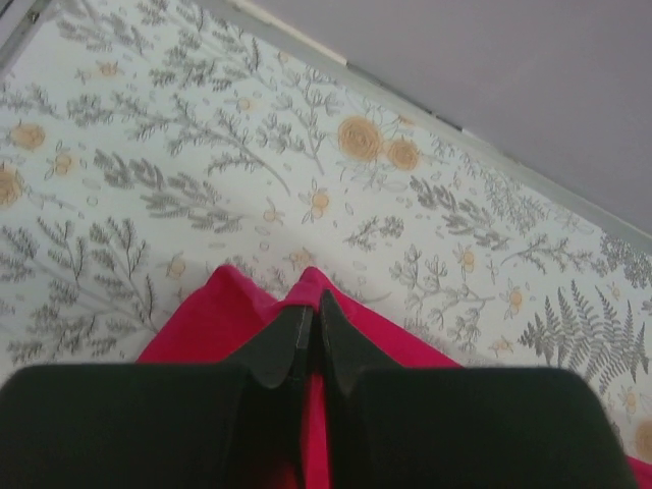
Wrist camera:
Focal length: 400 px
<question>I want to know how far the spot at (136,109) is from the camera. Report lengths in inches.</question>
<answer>Approx. 10.9in.</answer>
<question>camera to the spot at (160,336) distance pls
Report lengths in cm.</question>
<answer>Approx. 25.3cm.</answer>
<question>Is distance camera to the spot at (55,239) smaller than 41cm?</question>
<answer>Yes.</answer>
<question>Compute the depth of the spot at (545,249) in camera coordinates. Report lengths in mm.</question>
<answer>Approx. 368mm.</answer>
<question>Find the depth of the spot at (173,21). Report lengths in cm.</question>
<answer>Approx. 29.7cm.</answer>
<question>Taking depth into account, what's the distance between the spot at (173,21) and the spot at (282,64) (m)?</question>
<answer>Approx. 0.086m.</answer>
